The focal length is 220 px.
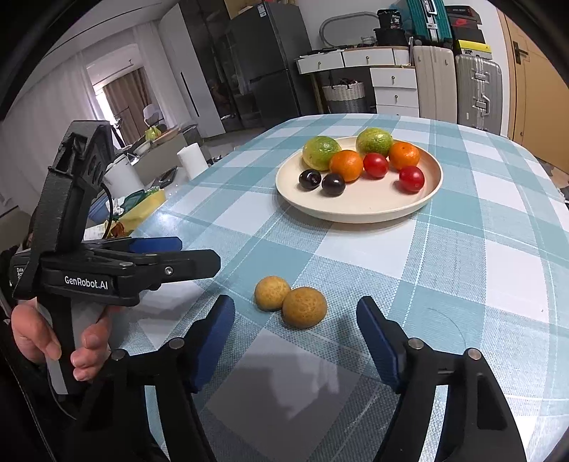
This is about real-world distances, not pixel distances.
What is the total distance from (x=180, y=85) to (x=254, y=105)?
1.429 metres

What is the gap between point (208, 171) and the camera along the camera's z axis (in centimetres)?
42.7

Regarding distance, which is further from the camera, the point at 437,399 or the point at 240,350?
the point at 240,350

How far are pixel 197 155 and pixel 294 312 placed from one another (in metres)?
0.619

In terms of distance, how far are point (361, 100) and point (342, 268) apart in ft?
5.934

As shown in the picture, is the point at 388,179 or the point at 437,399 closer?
the point at 437,399

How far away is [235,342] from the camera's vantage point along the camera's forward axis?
0.147 m

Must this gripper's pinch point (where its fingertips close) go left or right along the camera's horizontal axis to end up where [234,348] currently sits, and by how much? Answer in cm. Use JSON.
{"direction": "left", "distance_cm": 4.5}

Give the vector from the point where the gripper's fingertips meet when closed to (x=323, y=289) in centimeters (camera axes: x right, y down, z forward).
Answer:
(2.1, -0.4, 3.3)

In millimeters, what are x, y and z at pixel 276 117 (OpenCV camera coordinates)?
(-186, -1285, 1904)

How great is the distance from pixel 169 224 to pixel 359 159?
29.4cm

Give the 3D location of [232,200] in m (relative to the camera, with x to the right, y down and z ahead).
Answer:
(-0.089, -0.066, 0.300)

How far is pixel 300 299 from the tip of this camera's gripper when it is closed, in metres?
0.006

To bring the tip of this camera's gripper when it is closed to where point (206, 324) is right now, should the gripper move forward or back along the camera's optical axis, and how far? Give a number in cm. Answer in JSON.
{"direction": "back", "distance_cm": 4.4}

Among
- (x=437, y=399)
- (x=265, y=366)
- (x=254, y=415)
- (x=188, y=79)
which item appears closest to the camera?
(x=437, y=399)

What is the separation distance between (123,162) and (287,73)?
158.2 cm

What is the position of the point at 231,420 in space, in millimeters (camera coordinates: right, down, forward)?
(-41, 113, 104)

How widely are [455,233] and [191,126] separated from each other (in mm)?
1848

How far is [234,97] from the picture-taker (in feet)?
6.810

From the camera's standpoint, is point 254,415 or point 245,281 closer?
point 254,415

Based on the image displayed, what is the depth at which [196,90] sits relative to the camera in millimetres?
2181

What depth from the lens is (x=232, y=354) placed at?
141 mm

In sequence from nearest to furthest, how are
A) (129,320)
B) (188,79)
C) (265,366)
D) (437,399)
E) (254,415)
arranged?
1. (437,399)
2. (254,415)
3. (265,366)
4. (129,320)
5. (188,79)

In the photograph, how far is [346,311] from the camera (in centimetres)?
14.5

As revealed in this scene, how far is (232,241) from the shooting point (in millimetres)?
231

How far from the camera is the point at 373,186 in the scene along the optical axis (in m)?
0.235

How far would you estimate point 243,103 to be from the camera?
2.100 meters
